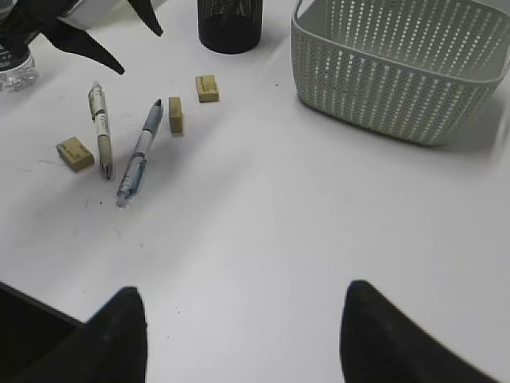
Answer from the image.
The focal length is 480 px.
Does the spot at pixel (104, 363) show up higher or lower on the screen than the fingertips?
lower
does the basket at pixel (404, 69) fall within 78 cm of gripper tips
yep
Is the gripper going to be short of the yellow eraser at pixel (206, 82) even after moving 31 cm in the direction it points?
yep
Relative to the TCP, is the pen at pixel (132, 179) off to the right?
nope
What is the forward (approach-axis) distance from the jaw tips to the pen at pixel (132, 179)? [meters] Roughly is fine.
0.32
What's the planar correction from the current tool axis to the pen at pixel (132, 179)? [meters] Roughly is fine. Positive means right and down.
[-0.10, 0.08]
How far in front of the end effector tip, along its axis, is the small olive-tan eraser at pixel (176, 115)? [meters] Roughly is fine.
0.38
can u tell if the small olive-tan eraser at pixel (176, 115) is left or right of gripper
left
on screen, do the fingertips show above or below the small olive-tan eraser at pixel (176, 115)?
below
